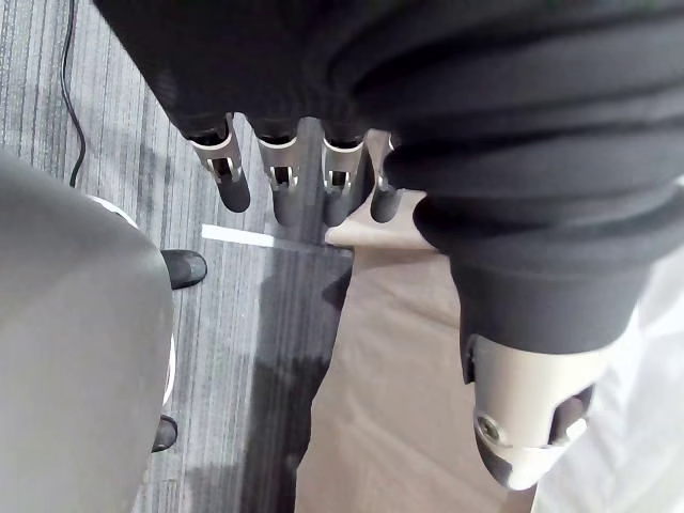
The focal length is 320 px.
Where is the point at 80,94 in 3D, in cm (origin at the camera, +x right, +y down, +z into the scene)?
(-41.7, -26.5, 49.5)

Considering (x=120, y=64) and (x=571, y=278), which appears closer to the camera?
(x=571, y=278)

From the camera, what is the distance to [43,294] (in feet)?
0.420

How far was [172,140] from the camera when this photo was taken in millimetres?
549

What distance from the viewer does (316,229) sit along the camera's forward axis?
26.21 inches

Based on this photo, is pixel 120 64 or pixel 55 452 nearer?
pixel 55 452

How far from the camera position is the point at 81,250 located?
0.498 ft

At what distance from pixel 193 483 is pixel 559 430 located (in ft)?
2.416

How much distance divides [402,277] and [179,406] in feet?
1.556

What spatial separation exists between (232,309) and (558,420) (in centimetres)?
60.4

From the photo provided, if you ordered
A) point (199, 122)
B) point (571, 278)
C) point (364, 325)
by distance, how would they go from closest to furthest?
1. point (571, 278)
2. point (199, 122)
3. point (364, 325)

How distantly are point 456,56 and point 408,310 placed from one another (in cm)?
39.1

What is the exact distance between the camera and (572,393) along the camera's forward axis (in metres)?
0.071

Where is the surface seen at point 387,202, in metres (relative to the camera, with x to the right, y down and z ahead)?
(0.017, -0.031, 0.154)

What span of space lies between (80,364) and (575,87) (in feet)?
0.647

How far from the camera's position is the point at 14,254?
119 mm

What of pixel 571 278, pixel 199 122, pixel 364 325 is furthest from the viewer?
pixel 364 325

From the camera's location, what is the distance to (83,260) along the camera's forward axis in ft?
0.499

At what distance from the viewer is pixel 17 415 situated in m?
0.115

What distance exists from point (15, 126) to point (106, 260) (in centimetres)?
51.3

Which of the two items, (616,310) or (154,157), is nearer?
(616,310)

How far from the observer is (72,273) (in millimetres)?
143

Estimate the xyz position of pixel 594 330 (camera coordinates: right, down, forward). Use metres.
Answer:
(0.048, 0.013, 0.064)
